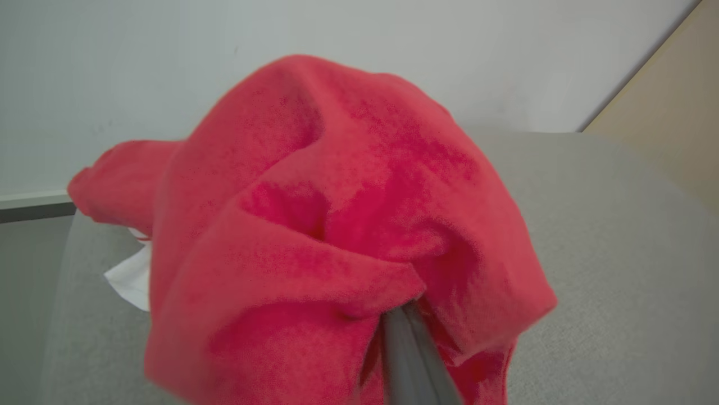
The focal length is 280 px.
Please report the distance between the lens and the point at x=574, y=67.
I'd estimate 73.6 centimeters.
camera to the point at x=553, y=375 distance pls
It's 19.3 centimeters away.
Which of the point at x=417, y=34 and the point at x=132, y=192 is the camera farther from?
The point at x=417, y=34, by depth.
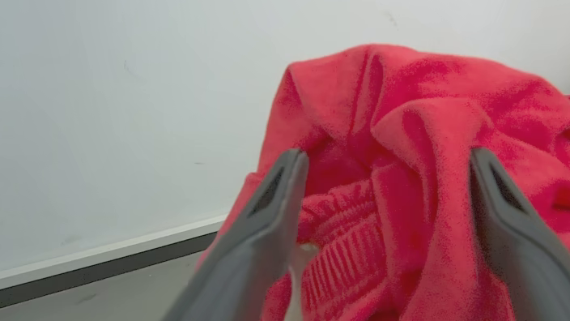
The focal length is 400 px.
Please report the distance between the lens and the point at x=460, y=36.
I'd estimate 73.7 centimeters.
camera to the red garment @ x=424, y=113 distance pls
It's 9.4 centimeters away.
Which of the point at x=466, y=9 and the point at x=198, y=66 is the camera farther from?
The point at x=466, y=9, by depth.
